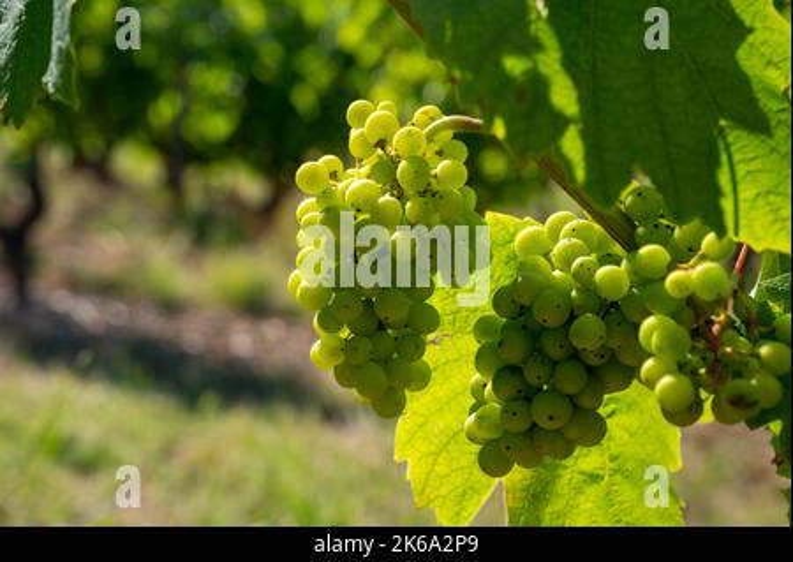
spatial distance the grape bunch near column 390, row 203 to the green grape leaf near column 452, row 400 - 18 cm
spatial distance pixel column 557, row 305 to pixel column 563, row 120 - 8 cm
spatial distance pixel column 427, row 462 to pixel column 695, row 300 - 25 cm
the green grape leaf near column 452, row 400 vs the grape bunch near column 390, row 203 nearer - the grape bunch
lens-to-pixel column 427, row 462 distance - 92 cm
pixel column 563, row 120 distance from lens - 69 cm
